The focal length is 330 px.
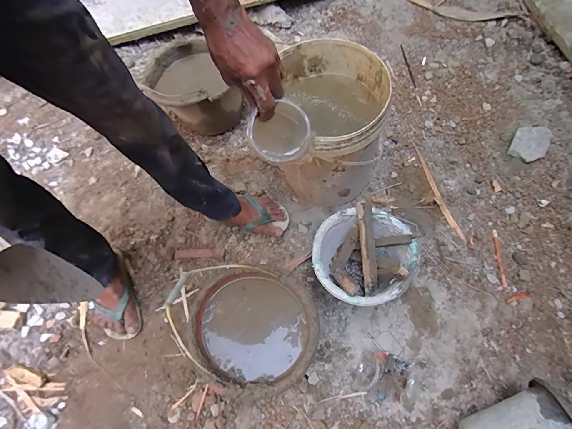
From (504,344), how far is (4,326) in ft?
4.515

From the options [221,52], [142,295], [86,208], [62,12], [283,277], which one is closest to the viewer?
[221,52]

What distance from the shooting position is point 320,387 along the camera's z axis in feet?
2.835

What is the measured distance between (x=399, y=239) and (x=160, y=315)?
2.321 feet

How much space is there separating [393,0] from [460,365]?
1383 millimetres

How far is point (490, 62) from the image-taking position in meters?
1.191

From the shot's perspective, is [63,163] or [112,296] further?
[63,163]

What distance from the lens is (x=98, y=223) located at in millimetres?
1116

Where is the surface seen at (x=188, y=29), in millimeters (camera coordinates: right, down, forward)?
(-391, -754, 1382)

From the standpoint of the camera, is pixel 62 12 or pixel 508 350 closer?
pixel 62 12

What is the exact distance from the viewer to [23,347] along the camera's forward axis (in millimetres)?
996

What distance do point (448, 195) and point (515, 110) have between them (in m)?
0.451

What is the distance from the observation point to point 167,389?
906 millimetres

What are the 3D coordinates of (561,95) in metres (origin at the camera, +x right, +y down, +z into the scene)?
(1.021, -0.440, 1.122)

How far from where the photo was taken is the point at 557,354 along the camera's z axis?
816 mm

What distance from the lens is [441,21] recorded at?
4.216 ft

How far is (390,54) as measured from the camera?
1.250 meters

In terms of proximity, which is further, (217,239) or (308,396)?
(217,239)

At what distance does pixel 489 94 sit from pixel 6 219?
4.718ft

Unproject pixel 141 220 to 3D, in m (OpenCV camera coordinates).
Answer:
(-0.460, 0.018, 1.109)

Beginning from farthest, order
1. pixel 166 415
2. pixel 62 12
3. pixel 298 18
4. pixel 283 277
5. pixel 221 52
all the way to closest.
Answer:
pixel 298 18, pixel 166 415, pixel 283 277, pixel 62 12, pixel 221 52

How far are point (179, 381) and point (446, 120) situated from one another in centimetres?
118.3

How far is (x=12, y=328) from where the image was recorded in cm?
99.8
